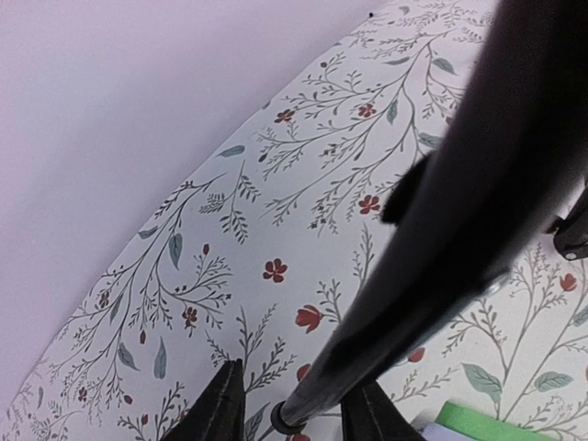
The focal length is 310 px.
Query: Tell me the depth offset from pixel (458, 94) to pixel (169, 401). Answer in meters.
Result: -0.037m.
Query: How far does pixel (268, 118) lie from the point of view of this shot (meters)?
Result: 0.281m.
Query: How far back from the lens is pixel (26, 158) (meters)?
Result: 0.180m.
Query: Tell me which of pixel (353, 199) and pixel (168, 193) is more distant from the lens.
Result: Pixel (168, 193).
